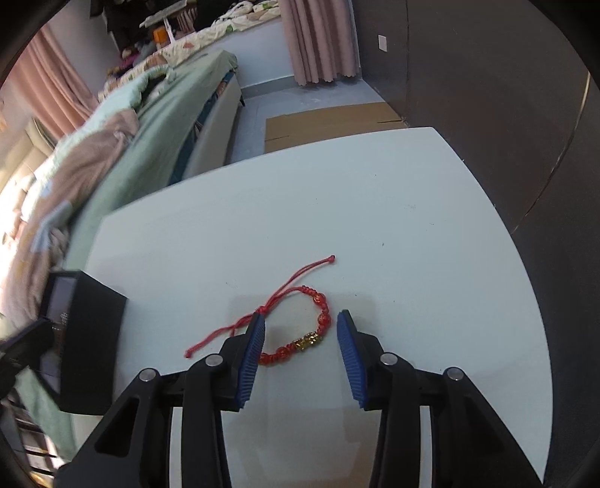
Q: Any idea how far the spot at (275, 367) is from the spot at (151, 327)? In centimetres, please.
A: 10.8
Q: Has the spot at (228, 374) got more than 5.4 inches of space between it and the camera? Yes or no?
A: No.
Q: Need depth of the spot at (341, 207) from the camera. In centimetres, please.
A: 16.4
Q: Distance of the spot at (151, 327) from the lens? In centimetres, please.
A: 15.0
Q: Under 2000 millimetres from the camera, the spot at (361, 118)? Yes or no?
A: Yes.
